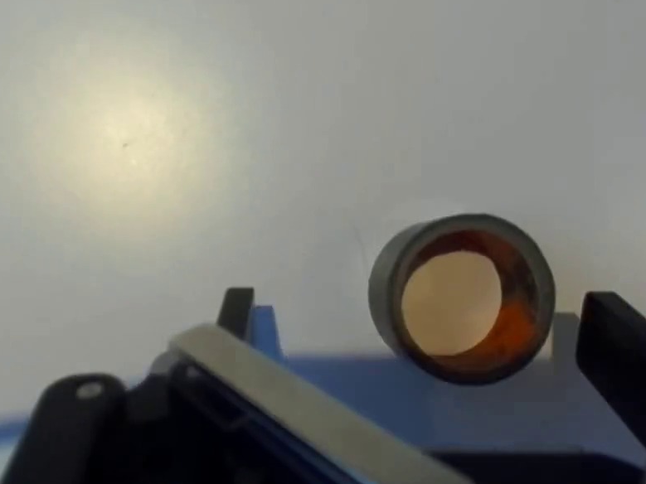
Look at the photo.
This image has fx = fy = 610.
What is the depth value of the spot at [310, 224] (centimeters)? 18.5 cm
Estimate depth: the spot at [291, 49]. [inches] 7.4 in
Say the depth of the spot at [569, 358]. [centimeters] 19.1 cm
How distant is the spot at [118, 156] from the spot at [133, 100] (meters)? 0.018 m
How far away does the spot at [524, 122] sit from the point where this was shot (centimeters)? 19.3 cm
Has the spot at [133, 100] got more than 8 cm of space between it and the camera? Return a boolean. true
